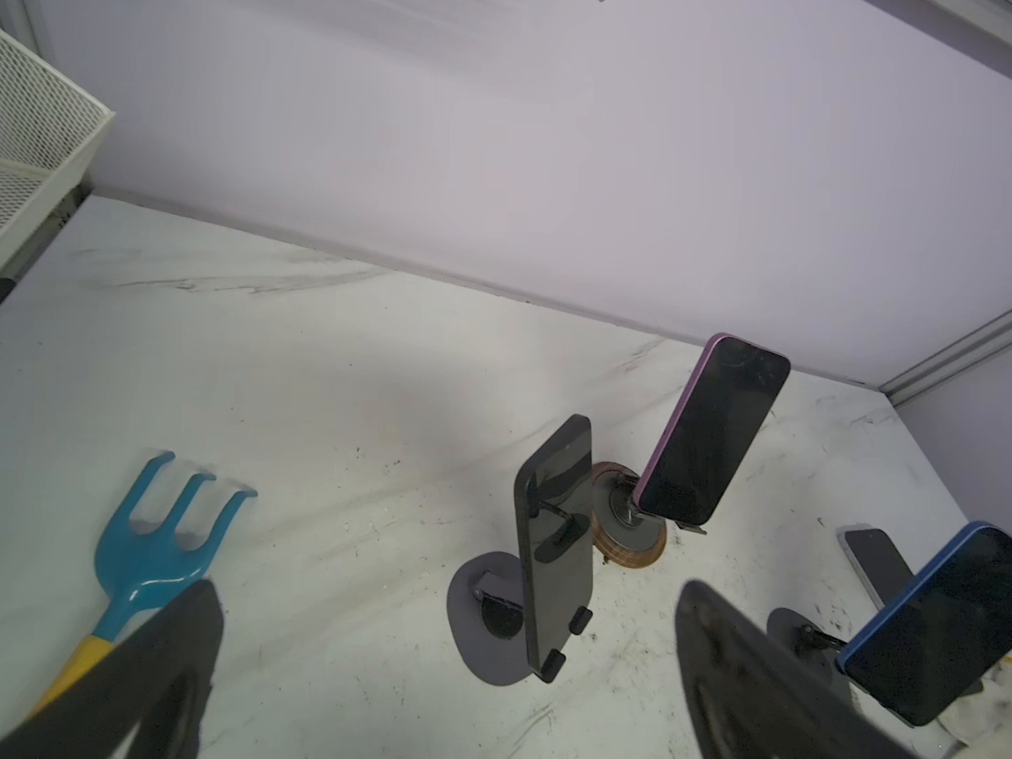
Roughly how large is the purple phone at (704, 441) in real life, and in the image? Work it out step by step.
Real size ~ 14.4 cm
Edge pixels: (666, 517), (755, 344)
Size in the image = sqrt((755 - 666)**2 + (517 - 344)**2) = 195 px
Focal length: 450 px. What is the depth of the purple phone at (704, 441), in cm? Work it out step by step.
Distance = focal length * real size / size in the image = 450 * 14.4 / 195 = 33.2 cm
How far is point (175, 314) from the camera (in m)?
0.41
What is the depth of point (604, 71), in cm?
41.0
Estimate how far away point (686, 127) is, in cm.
44.7
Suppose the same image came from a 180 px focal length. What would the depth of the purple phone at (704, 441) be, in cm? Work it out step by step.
Distance = focal length * real size / size in the image = 180 * 14.4 / 195 = 13.3 cm
